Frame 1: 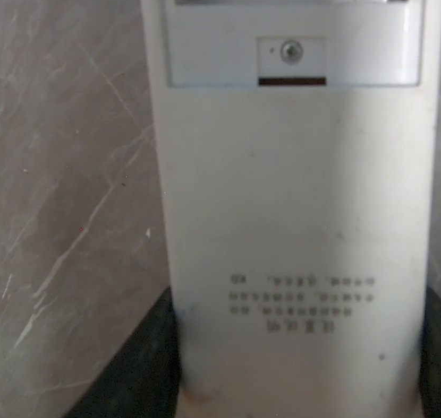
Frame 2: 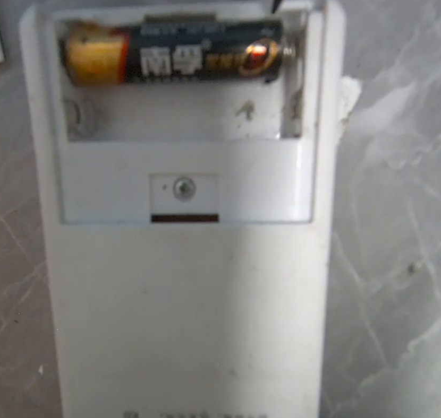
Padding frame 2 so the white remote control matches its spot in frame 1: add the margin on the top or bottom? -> Bottom.
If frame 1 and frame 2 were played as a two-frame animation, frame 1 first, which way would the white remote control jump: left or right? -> Left.
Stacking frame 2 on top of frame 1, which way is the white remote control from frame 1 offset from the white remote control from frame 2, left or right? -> Right.
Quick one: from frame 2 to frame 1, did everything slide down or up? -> Up.
